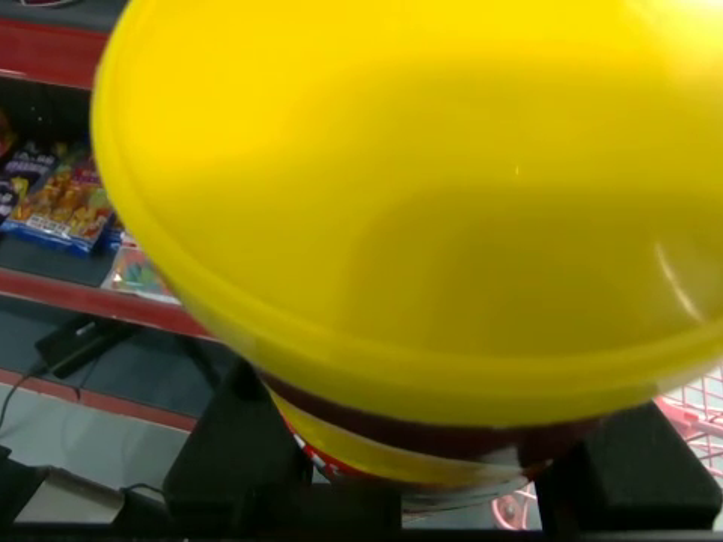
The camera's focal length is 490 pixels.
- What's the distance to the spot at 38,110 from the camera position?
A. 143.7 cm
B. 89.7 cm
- B
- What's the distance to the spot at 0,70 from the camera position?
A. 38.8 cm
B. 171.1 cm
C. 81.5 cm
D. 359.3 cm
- A
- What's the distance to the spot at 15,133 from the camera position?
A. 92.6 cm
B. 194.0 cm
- A
